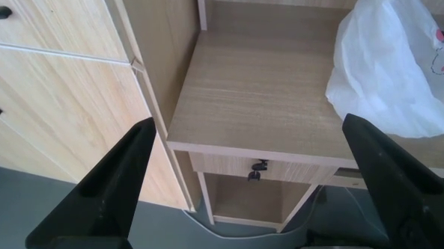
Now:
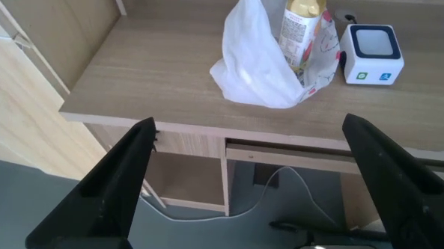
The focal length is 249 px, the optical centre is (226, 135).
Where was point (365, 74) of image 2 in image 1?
out of view
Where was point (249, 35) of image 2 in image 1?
[388, 60]
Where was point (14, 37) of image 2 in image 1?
[132, 62]
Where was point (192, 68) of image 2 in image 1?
[296, 90]
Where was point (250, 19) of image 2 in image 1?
[388, 42]
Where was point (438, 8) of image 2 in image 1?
out of view
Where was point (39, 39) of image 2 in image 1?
[148, 62]
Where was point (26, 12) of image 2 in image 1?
[144, 34]
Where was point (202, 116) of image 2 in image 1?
[326, 145]
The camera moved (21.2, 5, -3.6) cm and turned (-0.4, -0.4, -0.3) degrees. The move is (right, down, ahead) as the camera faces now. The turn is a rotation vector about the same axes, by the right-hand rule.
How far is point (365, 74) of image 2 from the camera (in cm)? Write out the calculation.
In image 1: out of view, so can't triangulate
Estimated depth ~ 46.9 cm
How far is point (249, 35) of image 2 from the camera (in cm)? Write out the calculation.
In image 1: (388, 60)
Lens distortion: small
With the camera's turn undone = (388, 60) rotated by (0.4, 0.4, 0.3) degrees = (391, 59)
Parallax in x = 391 - 249 = 142 px
Pixels from centre = 391 - 226 = 165 px
Depth = (focal length * move right - pixels from centre * move ahead) / parallax = (249 * 21.2 - 165 * (-3.6)) / 142 = (5278.8 - (-594)) / 142 = 5872.8 / 142 = 41.4 cm
